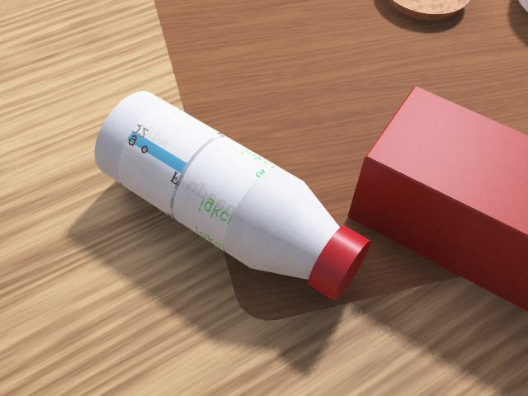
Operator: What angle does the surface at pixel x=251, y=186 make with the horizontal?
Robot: approximately 10°
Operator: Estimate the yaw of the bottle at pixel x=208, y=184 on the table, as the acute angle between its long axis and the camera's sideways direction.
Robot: approximately 35°
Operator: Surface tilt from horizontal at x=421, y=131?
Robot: approximately 0°
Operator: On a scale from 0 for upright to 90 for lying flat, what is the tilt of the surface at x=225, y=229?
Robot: approximately 24°
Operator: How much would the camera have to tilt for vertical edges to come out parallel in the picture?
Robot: approximately 54°
